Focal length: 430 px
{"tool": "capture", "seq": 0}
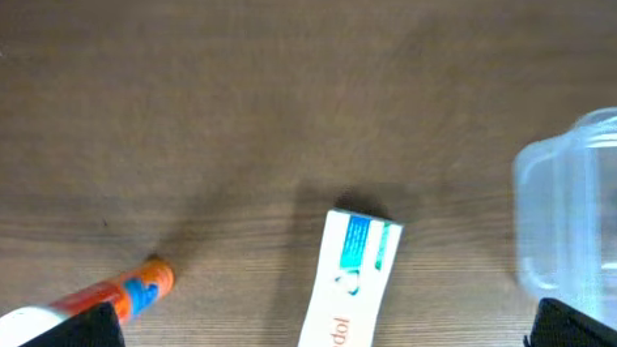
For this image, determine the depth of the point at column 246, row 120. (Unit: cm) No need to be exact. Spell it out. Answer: thirty-one centimetres
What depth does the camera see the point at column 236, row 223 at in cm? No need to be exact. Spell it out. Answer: thirty-one centimetres
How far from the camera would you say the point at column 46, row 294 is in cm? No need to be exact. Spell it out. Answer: thirty-one centimetres
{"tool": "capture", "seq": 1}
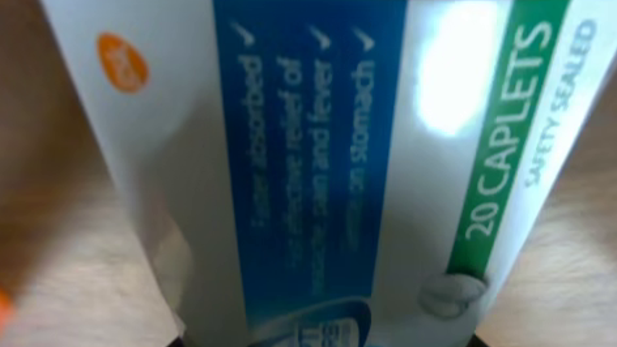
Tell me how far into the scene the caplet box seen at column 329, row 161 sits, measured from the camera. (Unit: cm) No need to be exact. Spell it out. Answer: five centimetres
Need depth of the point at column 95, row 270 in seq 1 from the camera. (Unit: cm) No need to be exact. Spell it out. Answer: seventeen centimetres
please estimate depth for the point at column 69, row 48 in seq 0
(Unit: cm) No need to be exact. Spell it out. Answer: thirty-two centimetres
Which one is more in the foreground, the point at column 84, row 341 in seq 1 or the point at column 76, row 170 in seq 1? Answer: the point at column 76, row 170 in seq 1
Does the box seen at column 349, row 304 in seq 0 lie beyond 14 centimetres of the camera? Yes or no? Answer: yes
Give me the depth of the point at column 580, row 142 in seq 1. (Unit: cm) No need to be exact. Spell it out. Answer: fourteen centimetres
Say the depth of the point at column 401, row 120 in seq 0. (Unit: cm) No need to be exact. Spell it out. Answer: thirty-one centimetres
